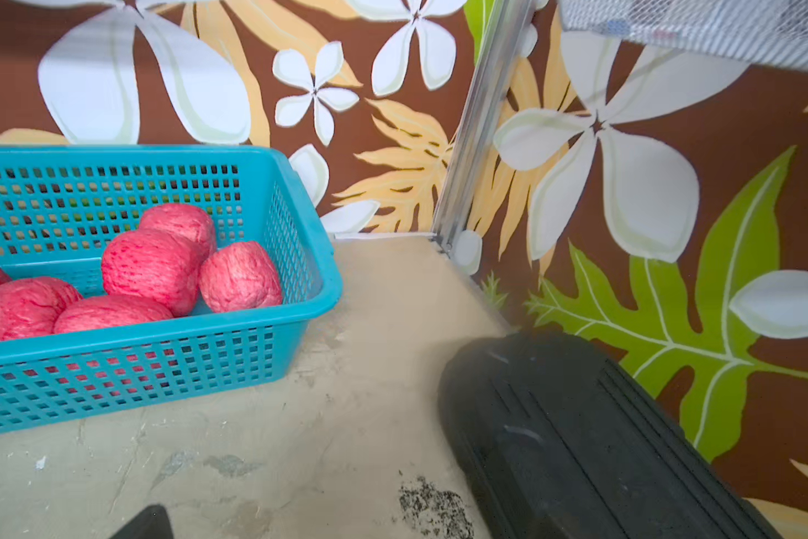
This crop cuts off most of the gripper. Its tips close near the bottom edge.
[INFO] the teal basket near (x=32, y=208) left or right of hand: left
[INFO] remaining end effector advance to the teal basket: 30.4 cm
